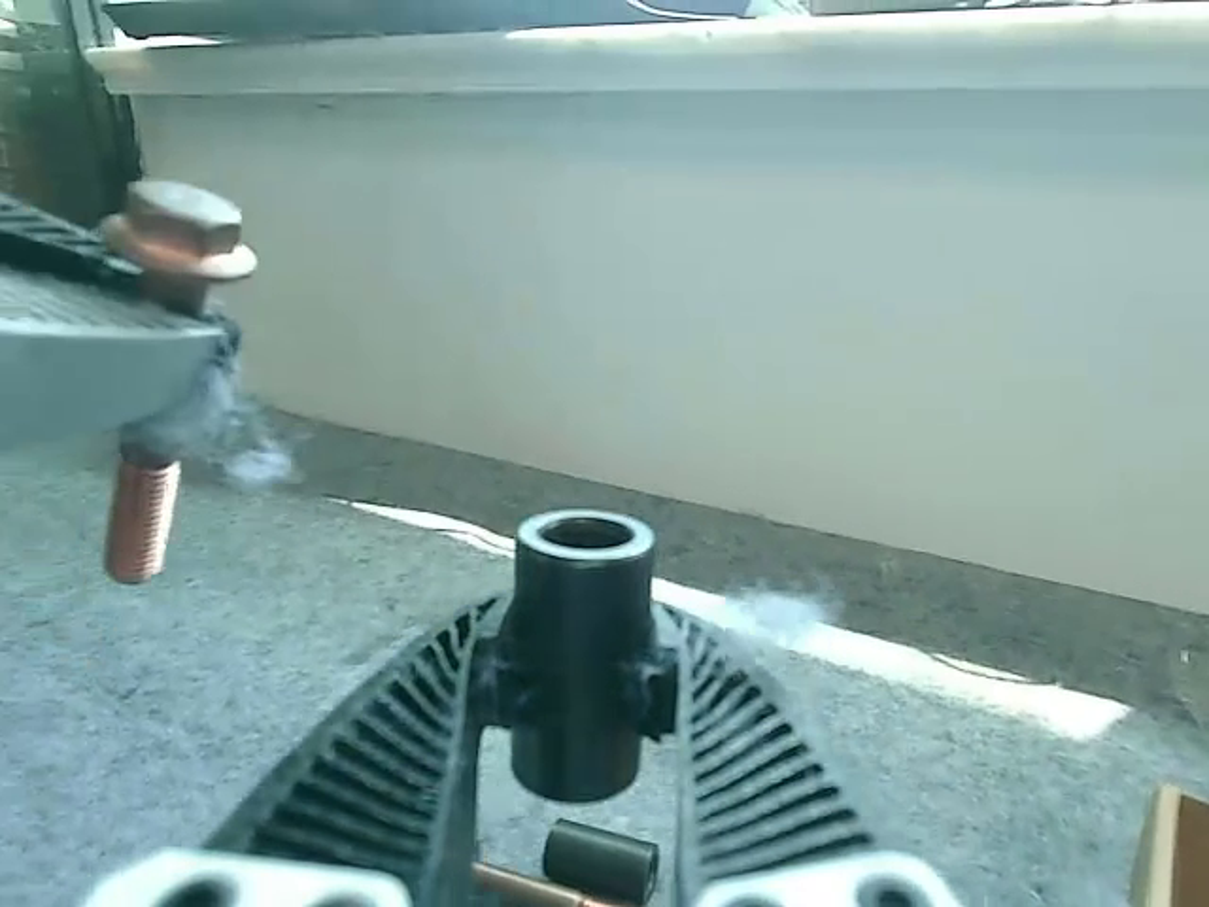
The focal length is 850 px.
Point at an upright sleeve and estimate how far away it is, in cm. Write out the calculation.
Position in the image: (580, 664)
Opposite edges: (563, 802), (615, 514)
Size in the image = √((615 − 563)² + (802 − 514)²) = 293 px
True size ≈ 3.7 cm
Depth = focal length × true size ÷ size in the image = 850 × 3.7 ÷ 293 = 10.7 cm
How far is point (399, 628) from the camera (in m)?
0.409
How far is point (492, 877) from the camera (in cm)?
26.3
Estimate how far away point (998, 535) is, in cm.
46.3
